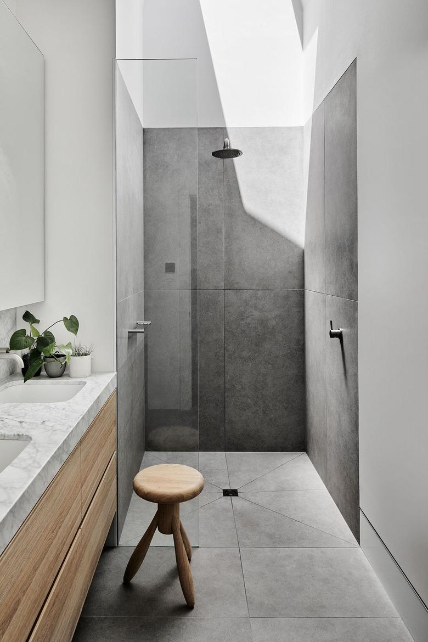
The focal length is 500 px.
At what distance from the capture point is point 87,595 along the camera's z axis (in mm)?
1990

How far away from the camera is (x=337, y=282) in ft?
8.80

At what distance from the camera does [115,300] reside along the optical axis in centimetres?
229

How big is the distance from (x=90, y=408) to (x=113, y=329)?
0.65m

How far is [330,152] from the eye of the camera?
282 cm

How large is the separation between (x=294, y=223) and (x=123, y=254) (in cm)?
171

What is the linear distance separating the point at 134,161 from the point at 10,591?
1.78 m

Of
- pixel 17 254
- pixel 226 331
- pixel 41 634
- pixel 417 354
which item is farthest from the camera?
pixel 226 331

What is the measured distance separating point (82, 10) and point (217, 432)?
273cm

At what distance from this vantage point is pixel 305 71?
3.48 m

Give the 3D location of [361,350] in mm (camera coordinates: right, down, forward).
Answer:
(674, 134, 2283)

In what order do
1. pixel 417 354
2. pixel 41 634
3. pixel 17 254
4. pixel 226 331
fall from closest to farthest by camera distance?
1. pixel 41 634
2. pixel 417 354
3. pixel 17 254
4. pixel 226 331

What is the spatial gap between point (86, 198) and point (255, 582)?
1.84 meters

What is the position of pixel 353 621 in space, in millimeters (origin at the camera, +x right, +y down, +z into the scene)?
(519, 1118, 1854)

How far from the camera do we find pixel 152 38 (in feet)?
11.8

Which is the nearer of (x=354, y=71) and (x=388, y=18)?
(x=388, y=18)

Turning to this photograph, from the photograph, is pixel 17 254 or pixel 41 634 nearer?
pixel 41 634

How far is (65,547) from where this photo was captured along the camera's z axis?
1.37m

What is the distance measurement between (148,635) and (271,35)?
3.71m

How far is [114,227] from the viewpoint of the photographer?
2242 millimetres

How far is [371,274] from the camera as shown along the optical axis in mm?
2113

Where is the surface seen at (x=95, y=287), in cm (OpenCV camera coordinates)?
(-55, -16, 230)

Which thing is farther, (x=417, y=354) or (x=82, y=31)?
(x=82, y=31)
